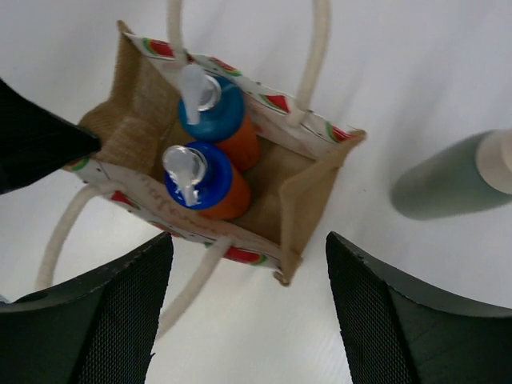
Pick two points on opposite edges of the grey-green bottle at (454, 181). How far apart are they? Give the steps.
Actual size ≈ 5.6 cm
Edge pixels: (447, 148), (461, 214)
Apparent size = sqrt((461 - 447)^2 + (214 - 148)^2) = 67 px
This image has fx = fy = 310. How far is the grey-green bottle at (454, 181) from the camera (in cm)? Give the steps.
Depth = focal length * actual size / apparent size = 310 * 5.6 / 67 = 25.9 cm
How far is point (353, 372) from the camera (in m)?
0.109
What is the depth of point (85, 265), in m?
0.386
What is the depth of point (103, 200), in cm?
39.5
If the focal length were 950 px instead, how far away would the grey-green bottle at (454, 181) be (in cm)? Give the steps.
Depth = focal length * actual size / apparent size = 950 * 5.6 / 67 = 79.4 cm
